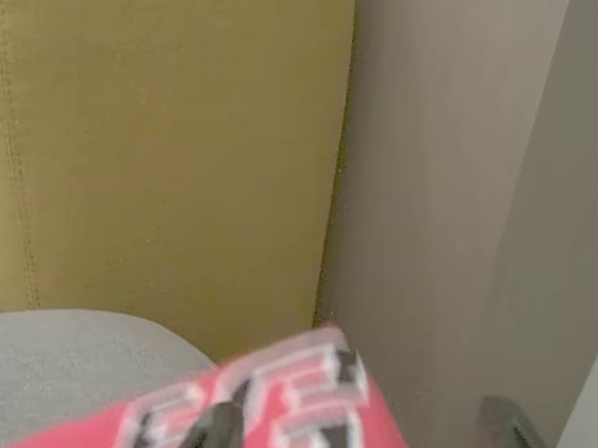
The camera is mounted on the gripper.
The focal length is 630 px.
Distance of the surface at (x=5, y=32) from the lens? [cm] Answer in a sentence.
The scene depth at the surface at (x=5, y=32) is 46.6 cm.
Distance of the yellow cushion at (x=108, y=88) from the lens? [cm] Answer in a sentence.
The scene depth at the yellow cushion at (x=108, y=88) is 47.5 cm.
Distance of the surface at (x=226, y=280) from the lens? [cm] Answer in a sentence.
The scene depth at the surface at (x=226, y=280) is 57.3 cm.
